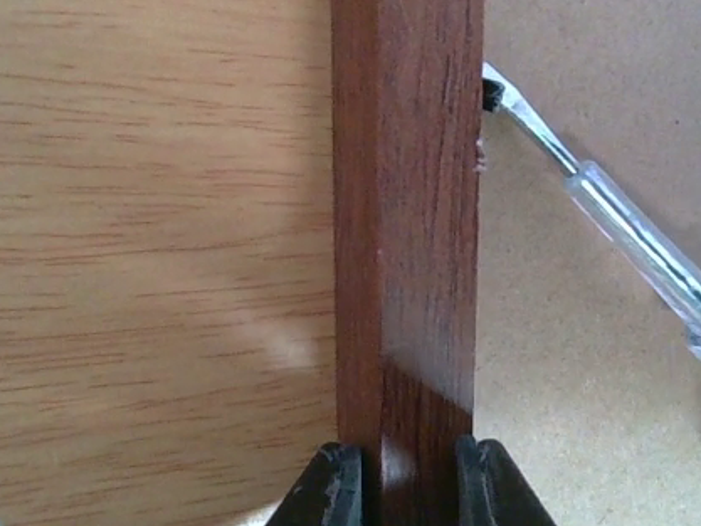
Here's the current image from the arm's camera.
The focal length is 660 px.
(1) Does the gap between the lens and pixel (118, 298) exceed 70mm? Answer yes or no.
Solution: yes
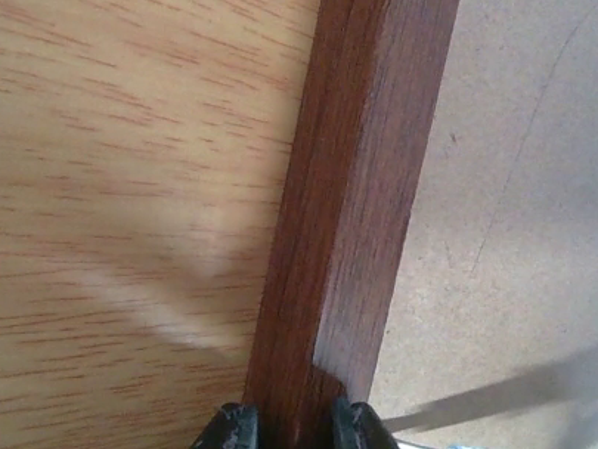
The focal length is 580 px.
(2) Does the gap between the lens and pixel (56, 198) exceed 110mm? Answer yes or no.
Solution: no
